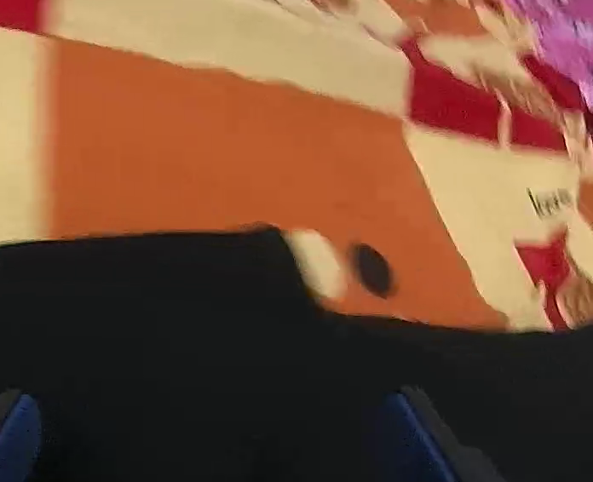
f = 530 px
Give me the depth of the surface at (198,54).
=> About 10.4 in
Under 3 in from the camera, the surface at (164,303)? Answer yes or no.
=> No
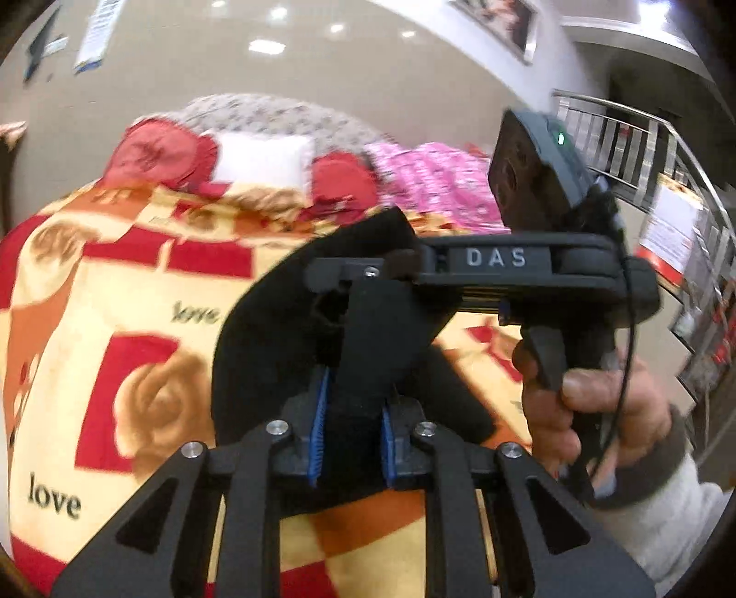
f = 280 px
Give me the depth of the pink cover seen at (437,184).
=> About 48.2 in
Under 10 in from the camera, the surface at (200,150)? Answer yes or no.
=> No
